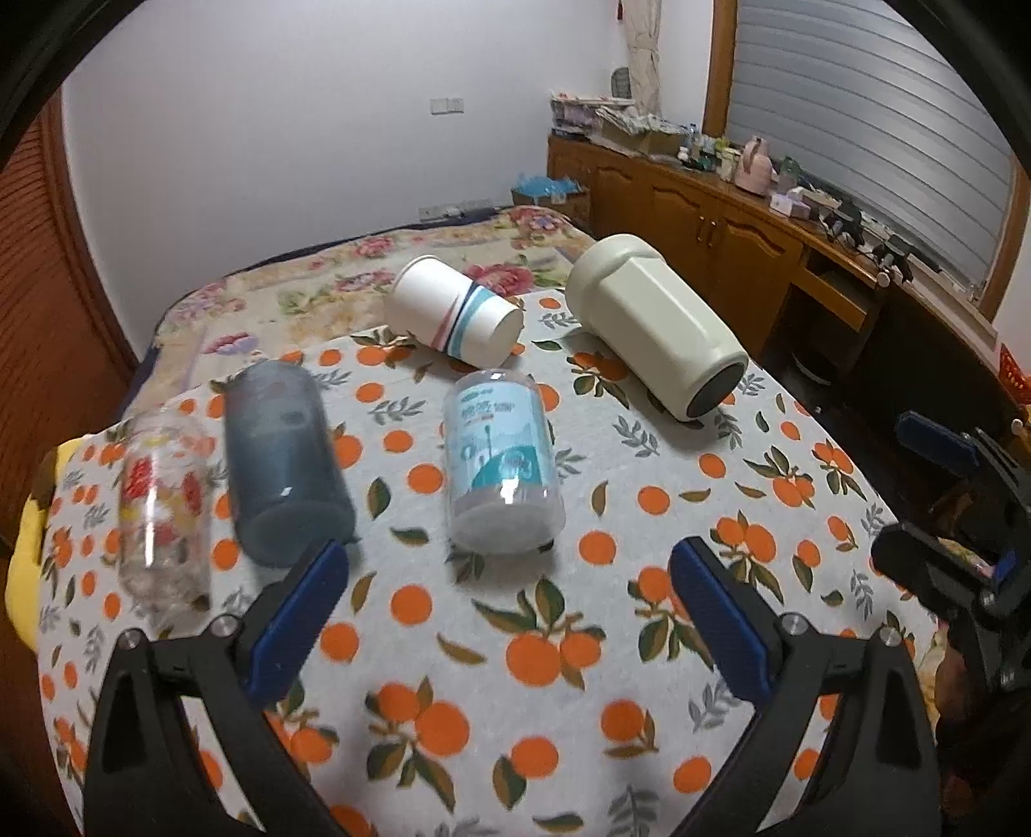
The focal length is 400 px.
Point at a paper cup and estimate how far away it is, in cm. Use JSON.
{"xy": [435, 303], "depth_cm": 26.2}
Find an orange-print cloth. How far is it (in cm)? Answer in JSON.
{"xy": [542, 693], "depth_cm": 15.0}
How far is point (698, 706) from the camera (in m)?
0.142
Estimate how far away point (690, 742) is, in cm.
12.9
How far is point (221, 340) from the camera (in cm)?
73.3
